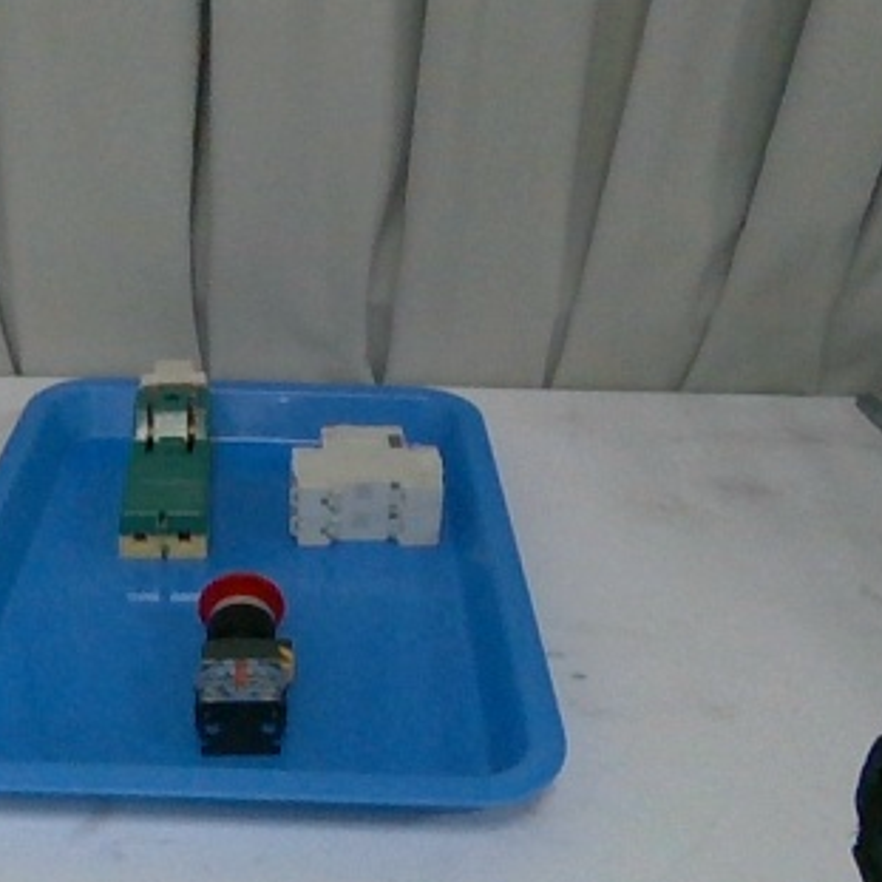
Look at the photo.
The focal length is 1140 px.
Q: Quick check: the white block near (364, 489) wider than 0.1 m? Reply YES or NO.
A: NO
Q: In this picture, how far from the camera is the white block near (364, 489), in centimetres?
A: Depth: 58.5 cm.
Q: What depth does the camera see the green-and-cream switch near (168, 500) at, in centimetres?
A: That's 57.2 cm.
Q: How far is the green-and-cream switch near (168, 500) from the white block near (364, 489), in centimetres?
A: Best guess: 10.0 cm.
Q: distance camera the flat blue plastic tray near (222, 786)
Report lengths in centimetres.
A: Close to 41.2 cm.
